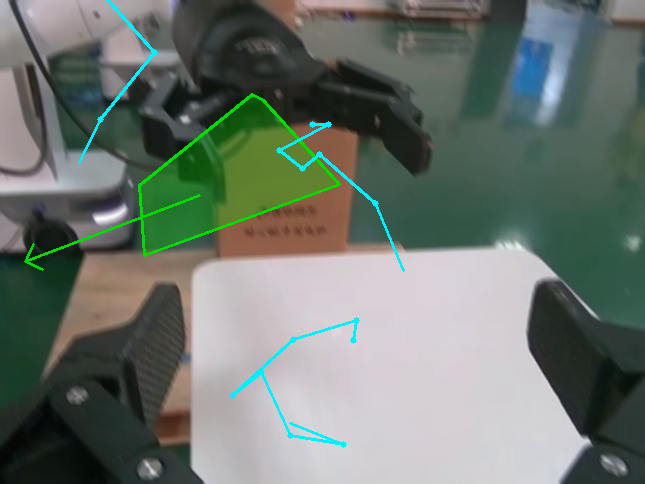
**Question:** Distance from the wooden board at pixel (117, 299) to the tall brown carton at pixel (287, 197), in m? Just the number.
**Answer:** 0.63

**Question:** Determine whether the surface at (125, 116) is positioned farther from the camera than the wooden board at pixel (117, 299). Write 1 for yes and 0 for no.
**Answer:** 1

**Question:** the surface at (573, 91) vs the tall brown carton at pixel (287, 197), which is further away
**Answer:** surface at (573, 91)

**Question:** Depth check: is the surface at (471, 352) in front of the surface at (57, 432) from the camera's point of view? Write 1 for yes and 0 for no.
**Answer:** 0

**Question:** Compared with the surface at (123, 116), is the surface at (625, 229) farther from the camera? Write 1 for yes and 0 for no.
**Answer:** 0

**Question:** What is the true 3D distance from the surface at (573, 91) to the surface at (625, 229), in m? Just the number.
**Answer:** 2.16

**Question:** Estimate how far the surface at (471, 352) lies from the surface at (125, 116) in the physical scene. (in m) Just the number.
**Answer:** 3.41

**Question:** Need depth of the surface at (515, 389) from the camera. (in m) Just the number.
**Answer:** 0.65

